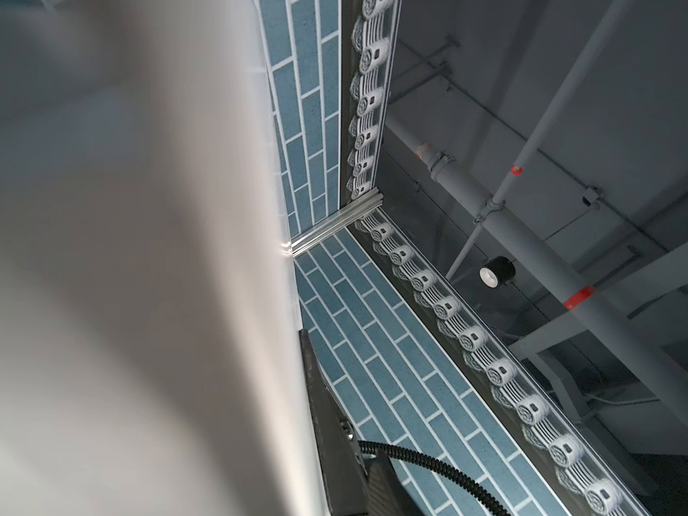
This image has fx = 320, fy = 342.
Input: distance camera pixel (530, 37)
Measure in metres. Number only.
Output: 2.453
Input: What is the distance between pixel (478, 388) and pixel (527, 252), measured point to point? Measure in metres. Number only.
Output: 1.823
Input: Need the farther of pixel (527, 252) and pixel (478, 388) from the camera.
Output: pixel (527, 252)
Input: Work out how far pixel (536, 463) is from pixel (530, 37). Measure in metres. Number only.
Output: 2.584
